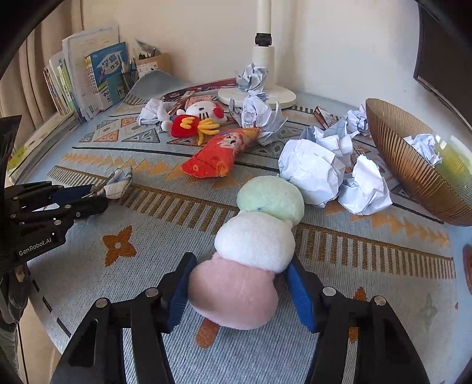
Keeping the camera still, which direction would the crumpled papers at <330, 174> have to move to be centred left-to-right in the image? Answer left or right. left
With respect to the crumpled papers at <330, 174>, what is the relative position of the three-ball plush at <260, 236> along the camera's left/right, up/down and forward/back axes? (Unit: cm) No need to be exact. left: 6, then down: 4, then back: 2
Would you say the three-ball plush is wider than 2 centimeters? yes
